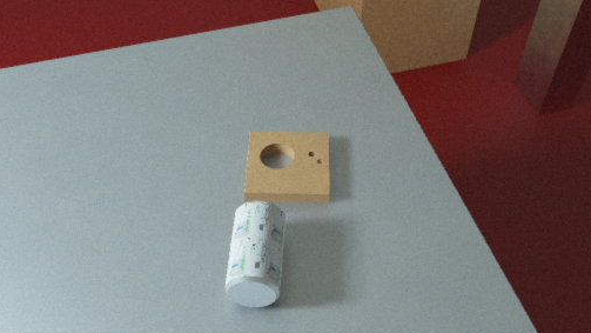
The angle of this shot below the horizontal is 48 degrees.
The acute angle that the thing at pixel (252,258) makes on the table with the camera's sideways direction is 87 degrees.
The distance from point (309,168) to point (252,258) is 20.4 centimeters.
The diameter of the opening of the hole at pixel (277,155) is 5.0 centimeters.
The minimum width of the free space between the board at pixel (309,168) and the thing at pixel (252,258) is 4.8 centimeters.
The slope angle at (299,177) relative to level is 0 degrees.
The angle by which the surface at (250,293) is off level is 90 degrees.
